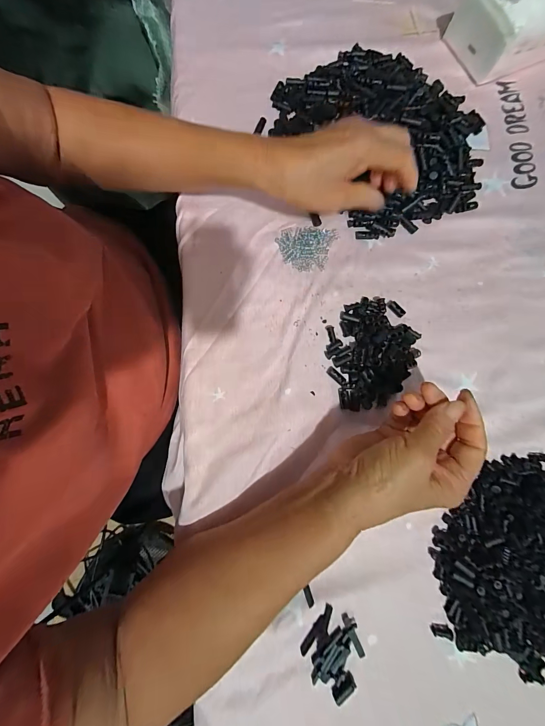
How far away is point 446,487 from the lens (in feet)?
0.849

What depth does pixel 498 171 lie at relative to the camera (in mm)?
370

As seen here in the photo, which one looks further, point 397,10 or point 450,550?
point 397,10

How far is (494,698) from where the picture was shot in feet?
1.061

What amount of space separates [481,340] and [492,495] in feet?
0.497

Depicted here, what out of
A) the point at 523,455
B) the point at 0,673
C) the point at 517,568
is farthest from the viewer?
the point at 523,455

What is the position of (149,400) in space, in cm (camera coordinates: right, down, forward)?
(-12.5, 3.2, 31.2)

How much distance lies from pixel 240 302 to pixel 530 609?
378mm

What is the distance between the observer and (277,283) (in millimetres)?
339

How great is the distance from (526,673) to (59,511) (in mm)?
415

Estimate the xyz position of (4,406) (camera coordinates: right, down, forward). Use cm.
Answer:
(-15.8, 2.3, 17.8)

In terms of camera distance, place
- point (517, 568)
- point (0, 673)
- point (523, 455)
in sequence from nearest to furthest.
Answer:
point (0, 673), point (517, 568), point (523, 455)

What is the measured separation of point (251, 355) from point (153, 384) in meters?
0.103

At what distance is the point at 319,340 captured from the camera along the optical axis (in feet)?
1.109

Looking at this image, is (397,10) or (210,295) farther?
(397,10)

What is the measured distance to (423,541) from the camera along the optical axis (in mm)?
333

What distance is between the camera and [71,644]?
0.241m

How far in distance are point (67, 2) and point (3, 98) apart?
44.0 centimetres

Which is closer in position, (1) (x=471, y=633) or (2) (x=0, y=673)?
(2) (x=0, y=673)

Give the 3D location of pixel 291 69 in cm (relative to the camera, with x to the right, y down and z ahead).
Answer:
(2.3, -37.5, 35.2)

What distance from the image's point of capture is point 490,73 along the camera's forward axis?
36.3 centimetres

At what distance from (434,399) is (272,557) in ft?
0.581

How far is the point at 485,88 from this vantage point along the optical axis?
37.9 cm
